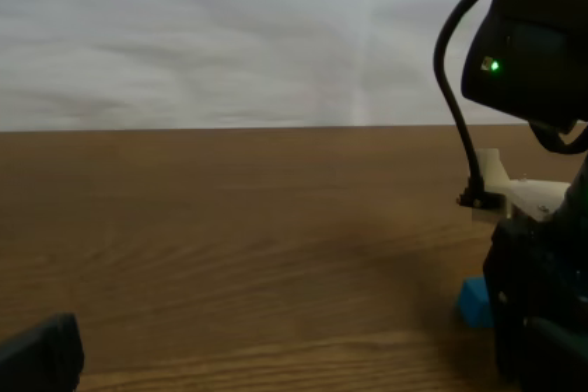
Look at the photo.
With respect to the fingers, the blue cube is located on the right.
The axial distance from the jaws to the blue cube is 20.2 cm.
